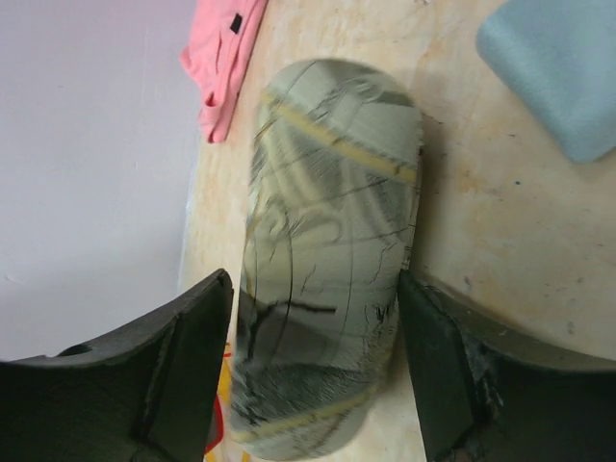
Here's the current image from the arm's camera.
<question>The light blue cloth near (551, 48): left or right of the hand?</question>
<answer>right</answer>
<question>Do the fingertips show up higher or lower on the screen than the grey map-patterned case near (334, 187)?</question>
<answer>lower</answer>
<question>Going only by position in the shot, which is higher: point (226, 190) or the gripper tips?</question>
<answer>point (226, 190)</answer>
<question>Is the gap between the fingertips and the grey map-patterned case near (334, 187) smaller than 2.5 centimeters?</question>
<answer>no</answer>
